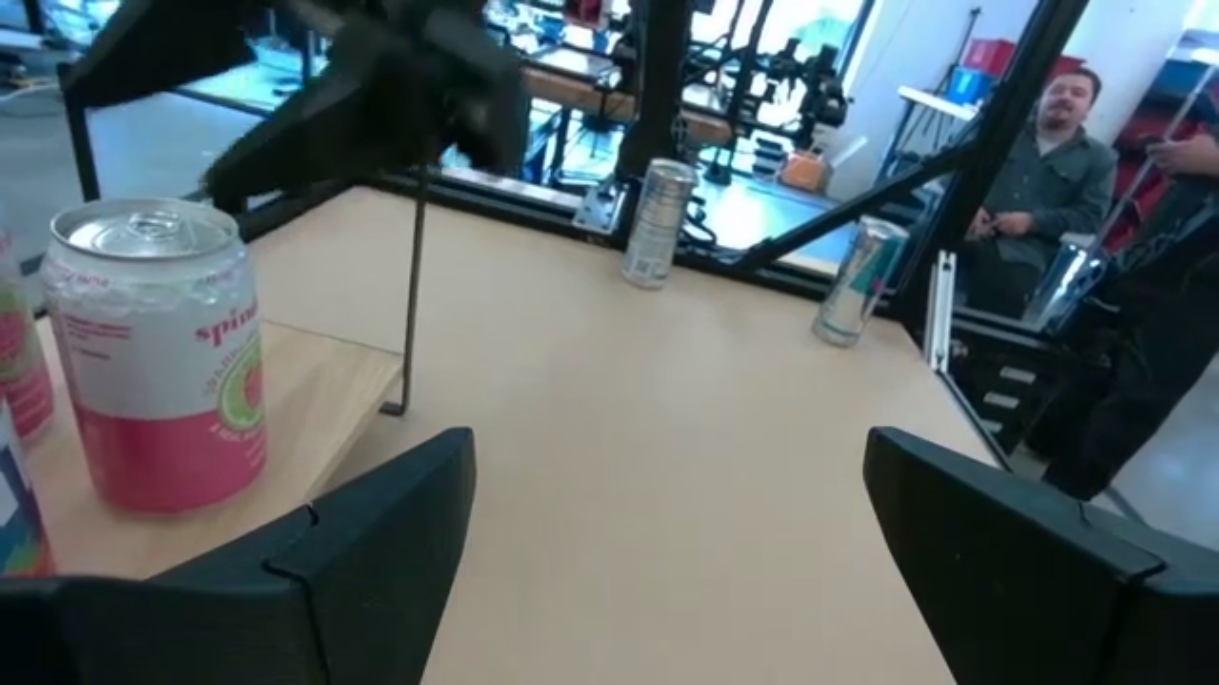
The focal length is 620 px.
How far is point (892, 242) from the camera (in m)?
0.653
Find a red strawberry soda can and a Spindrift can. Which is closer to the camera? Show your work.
Red strawberry soda can: pixel (27, 391), depth ≈ 26.3 cm
Spindrift can: pixel (145, 267), depth ≈ 21.0 cm
Compare the depths: 21.0 < 26.3
Closer to the camera: Spindrift can
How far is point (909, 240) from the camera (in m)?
0.769
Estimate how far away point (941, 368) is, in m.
0.705
